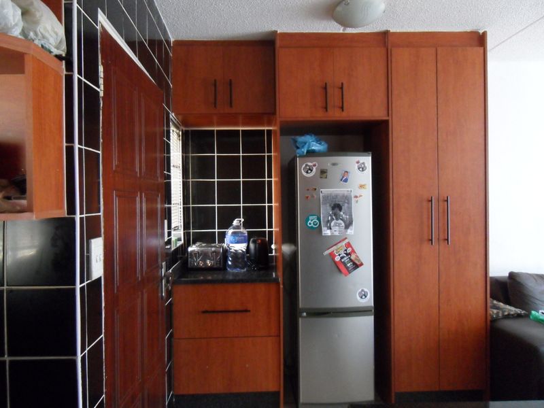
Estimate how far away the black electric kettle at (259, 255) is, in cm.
291.5
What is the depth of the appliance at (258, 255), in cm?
291.5
